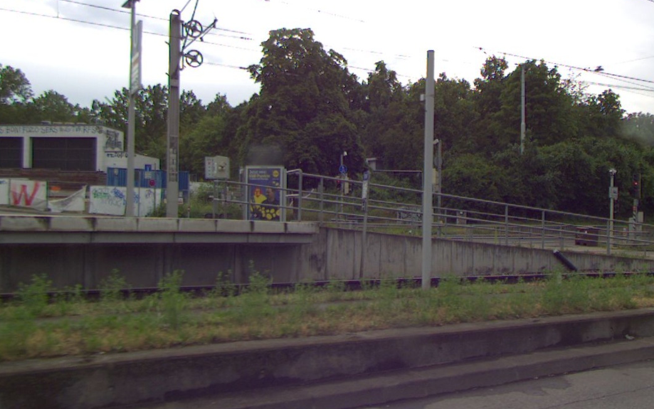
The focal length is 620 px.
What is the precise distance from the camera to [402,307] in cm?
603

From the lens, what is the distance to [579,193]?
141 ft

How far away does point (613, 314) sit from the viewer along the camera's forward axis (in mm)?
6605

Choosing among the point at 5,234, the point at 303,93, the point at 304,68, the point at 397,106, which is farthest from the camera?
the point at 397,106

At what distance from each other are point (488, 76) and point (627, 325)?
5938cm

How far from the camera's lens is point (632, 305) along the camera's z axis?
692cm

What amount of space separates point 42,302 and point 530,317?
180 inches

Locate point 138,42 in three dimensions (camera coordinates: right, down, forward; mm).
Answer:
(-3421, -2829, 11426)

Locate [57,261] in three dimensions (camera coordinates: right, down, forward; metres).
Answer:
(-4.02, 0.82, 9.46)

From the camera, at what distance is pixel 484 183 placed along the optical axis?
3803 cm

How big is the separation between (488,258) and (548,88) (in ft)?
134

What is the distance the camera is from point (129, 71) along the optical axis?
454 inches

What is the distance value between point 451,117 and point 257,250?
1781 inches

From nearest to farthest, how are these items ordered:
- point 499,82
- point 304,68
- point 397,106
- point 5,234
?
point 5,234
point 304,68
point 397,106
point 499,82

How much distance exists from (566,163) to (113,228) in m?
36.1

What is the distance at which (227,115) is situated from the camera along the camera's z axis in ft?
237

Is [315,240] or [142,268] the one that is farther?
[315,240]

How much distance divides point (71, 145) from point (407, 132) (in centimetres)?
3698

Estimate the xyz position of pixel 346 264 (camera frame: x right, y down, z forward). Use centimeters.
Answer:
(39, 110, 1182)

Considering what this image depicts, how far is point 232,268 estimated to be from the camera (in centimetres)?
1076

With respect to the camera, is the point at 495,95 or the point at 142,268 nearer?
the point at 142,268

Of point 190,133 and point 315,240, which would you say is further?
point 190,133

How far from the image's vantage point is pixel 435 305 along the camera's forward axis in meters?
6.09
